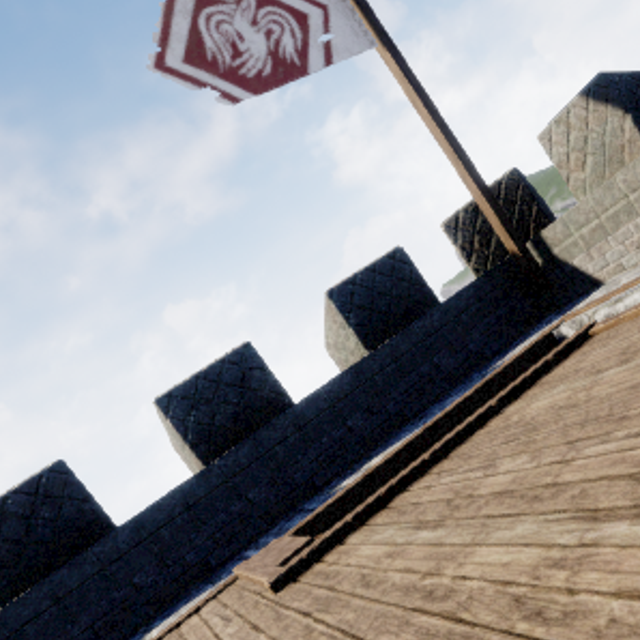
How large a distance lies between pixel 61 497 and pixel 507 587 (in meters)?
6.78

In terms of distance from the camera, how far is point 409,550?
3.11 metres

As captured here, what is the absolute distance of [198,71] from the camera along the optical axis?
8.71 meters

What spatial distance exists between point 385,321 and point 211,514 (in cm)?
340

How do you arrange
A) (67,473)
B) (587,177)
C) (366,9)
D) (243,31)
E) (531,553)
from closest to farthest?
1. (531,553)
2. (67,473)
3. (587,177)
4. (243,31)
5. (366,9)

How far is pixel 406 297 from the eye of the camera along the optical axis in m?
9.51

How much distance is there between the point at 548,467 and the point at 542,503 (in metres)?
0.42

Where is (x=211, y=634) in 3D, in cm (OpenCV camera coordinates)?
(-72, 211, 446)

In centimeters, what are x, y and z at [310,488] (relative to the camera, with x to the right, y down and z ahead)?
(-10, 205, 813)

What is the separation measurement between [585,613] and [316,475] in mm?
6808

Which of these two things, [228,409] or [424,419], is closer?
[424,419]

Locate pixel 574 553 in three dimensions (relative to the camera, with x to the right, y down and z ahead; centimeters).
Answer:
(76, 69, 188)

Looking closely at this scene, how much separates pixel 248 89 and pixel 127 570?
5645 millimetres

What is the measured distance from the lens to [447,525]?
3.08 meters

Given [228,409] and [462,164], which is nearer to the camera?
[228,409]

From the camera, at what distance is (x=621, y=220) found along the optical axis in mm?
7886

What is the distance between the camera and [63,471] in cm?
784

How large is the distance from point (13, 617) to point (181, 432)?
99.5 inches

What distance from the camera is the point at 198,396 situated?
27.7 feet

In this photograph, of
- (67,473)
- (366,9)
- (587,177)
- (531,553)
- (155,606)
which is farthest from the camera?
(366,9)

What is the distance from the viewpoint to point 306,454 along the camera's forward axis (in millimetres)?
8243

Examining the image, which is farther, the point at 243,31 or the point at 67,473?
the point at 243,31

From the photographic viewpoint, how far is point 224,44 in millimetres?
8938
